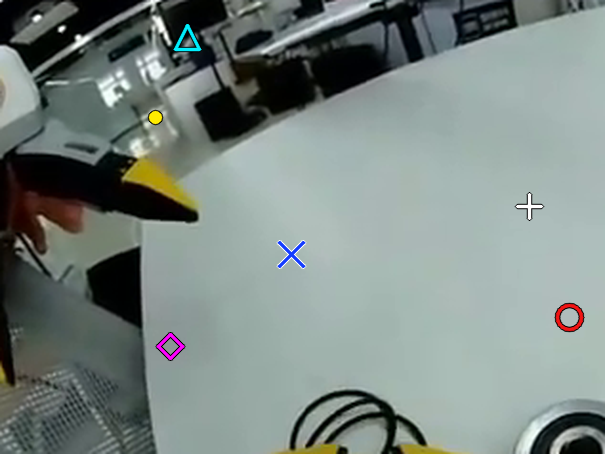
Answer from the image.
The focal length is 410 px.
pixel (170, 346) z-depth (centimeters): 23.6
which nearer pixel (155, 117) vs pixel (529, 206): pixel (529, 206)
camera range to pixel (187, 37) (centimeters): 331.5
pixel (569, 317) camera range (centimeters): 13.9
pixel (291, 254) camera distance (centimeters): 26.5
